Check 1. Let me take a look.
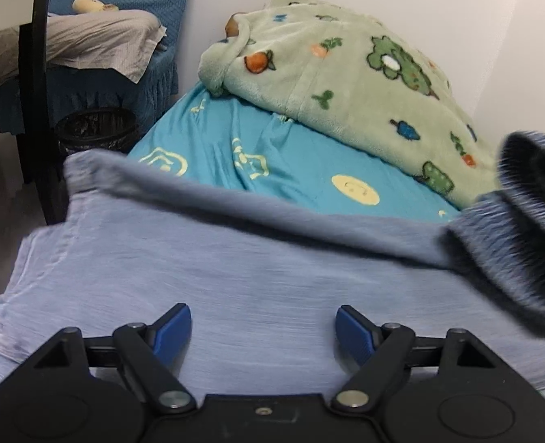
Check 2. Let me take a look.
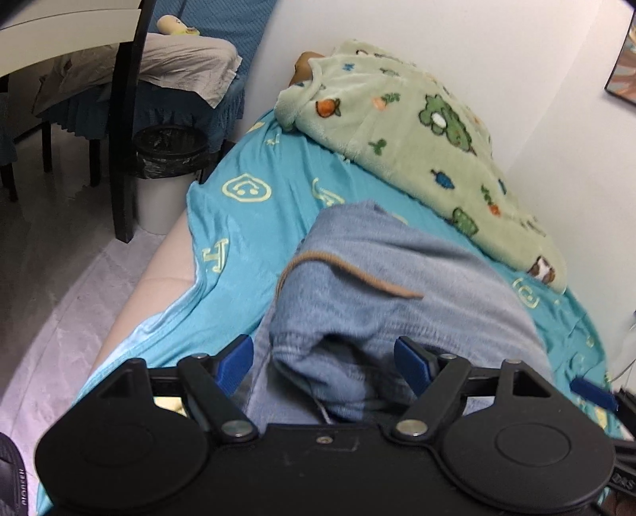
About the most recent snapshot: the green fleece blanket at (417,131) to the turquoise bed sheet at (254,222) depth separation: 24 cm
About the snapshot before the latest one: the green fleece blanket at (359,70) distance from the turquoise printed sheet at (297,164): 28 cm
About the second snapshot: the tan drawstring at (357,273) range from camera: 20 cm
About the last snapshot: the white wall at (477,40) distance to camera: 79 cm
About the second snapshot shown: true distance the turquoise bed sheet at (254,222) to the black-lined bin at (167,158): 46 cm
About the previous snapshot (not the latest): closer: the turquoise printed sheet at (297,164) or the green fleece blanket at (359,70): the turquoise printed sheet
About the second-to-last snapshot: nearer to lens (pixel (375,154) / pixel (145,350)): pixel (145,350)
